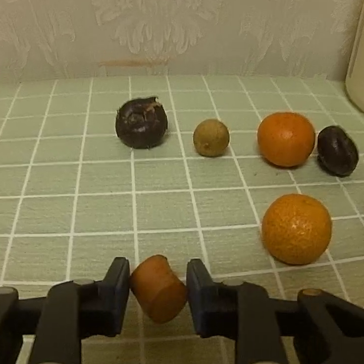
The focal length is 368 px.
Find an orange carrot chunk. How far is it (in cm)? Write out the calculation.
Location: (159, 288)
Edges: (140, 263), (176, 317)
Size in pixels = √((176 - 140)² + (317 - 263)²) = 65 px
Physical size ≈ 2.5 cm
Depth = focal length · physical size / size in pixels = 368 · 2.5 / 65 = 14.2 cm
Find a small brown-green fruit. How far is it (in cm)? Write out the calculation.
Location: (211, 137)
Edges: (211, 118), (211, 157)
Size in pixels = 157 - 118 = 39 px
Physical size ≈ 2.8 cm
Depth = focal length · physical size / size in pixels = 368 · 2.8 / 39 = 26.4 cm
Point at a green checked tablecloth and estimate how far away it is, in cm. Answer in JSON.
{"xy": [50, 185], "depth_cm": 24.1}
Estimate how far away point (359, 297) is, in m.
0.176
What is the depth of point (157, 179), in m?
0.249
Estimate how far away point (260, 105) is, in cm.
33.1
